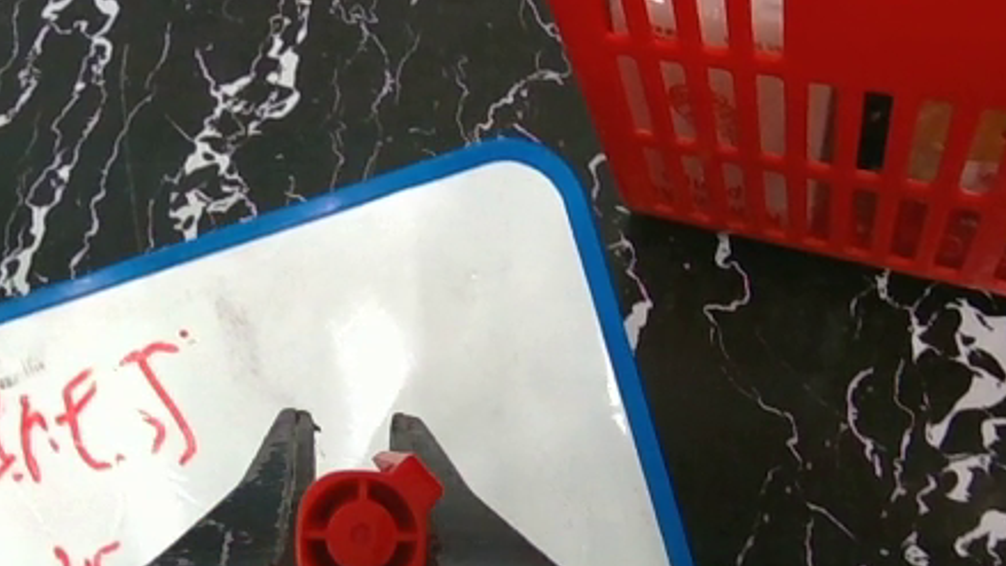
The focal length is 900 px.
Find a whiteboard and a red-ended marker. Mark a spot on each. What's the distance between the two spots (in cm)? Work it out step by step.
Whiteboard: at (37, 441), depth ≈ 25.8 cm
Red-ended marker: at (365, 521), depth ≈ 9.4 cm
Difference in the image plane ≈ 9.6 cm
Depth difference = 25.8 − 9.4 = 16.4 cm
Straight-line distance = √(difference in the image plane² + depth difference²) = √(9.6² + 16.4²) = 19.0 cm
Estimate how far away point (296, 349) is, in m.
0.241
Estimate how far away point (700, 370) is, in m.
0.340
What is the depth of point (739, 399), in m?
0.330
